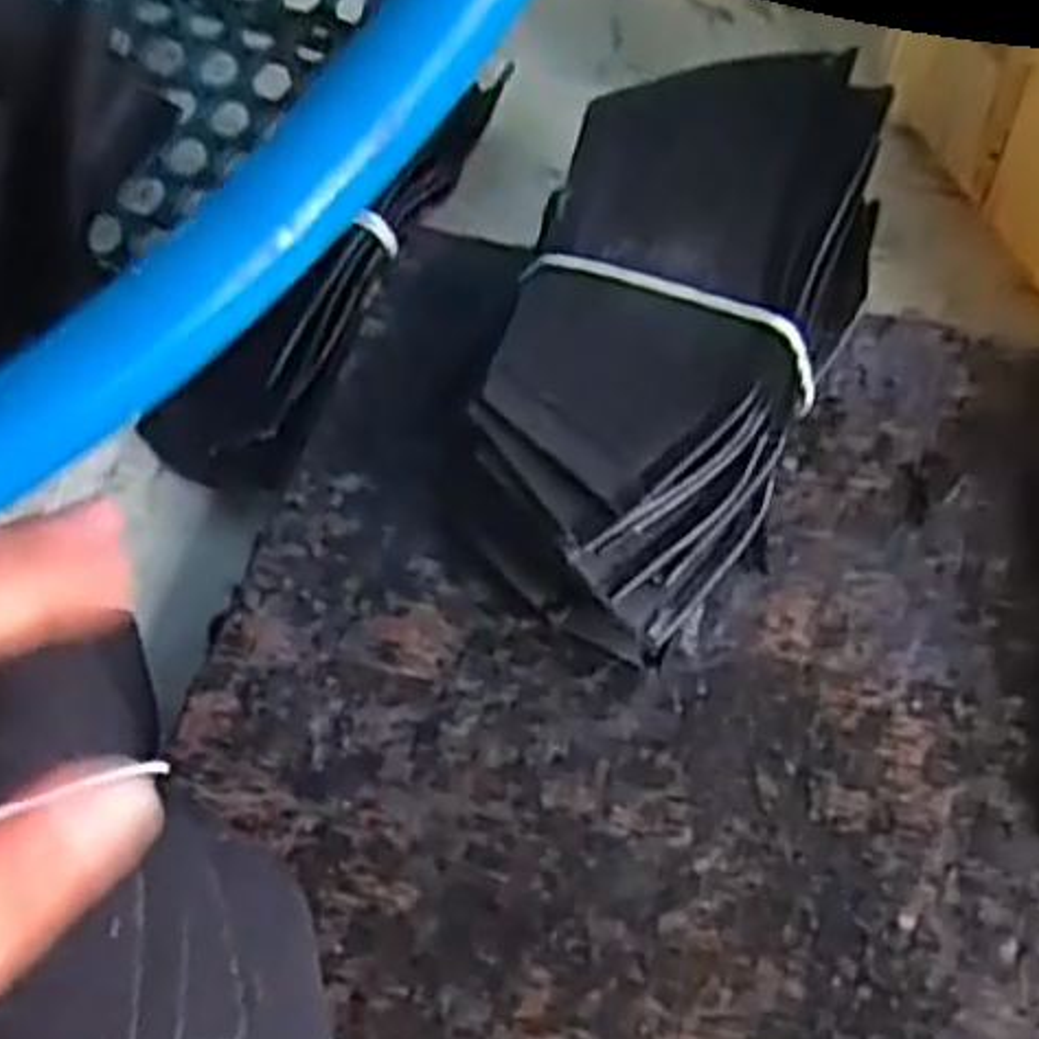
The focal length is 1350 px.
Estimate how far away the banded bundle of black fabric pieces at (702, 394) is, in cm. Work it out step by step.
Endpoints: (843, 51), (597, 648)
Actual size ≈ 15.5 cm
Apparent size = √((843 − 597)² + (648 − 51)²) = 646 px
Distance from the camera = focal length × actual size / apparent size = 1350 × 15.5 / 646 = 32.4 cm
